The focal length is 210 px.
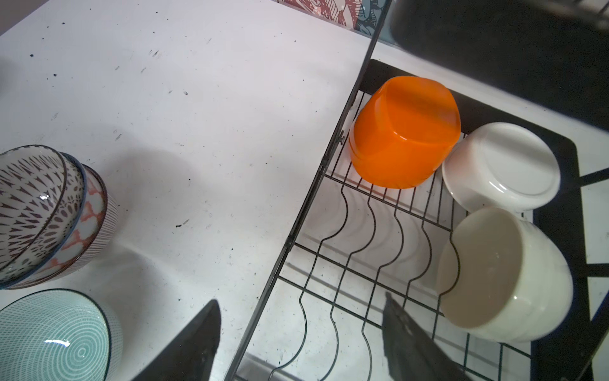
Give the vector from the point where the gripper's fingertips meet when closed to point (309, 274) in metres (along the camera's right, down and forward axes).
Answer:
(0.008, 0.045, 0.159)

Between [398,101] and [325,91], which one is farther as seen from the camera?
[325,91]

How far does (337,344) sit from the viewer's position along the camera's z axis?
0.231 metres

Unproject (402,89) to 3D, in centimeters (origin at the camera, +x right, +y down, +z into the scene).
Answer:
(10.5, -9.8, 22.9)

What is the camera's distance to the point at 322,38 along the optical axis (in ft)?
1.304

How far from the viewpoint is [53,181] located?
0.169 m

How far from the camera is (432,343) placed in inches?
2.65

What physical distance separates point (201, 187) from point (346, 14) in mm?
419

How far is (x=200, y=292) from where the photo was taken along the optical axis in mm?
242

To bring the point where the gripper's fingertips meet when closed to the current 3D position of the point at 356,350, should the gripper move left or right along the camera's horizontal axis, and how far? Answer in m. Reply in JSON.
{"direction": "right", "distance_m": 0.058}

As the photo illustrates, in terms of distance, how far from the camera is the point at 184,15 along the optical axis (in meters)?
0.393

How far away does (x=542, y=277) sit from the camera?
15.6cm

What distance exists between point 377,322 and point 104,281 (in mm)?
309

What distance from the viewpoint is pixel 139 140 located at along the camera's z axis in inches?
11.83

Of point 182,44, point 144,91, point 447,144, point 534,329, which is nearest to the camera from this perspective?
point 534,329

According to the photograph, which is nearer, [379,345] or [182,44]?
[379,345]

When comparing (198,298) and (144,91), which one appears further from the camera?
(144,91)

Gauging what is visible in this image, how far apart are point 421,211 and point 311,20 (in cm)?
38.1

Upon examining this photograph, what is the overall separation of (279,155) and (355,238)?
148 mm

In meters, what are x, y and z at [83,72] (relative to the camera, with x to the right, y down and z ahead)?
(-0.344, -0.169, 0.334)

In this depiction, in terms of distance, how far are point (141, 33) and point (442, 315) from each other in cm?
59.9

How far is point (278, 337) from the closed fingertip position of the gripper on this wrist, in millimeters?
172

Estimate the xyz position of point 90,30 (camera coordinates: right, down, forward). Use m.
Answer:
(-0.365, -0.252, 0.366)

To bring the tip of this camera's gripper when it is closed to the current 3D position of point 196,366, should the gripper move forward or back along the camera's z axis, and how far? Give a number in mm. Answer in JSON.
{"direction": "back", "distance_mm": 20}

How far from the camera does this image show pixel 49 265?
174mm

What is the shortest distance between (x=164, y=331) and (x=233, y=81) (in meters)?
0.330

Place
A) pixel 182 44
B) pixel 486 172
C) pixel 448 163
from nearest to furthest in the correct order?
pixel 486 172 → pixel 448 163 → pixel 182 44
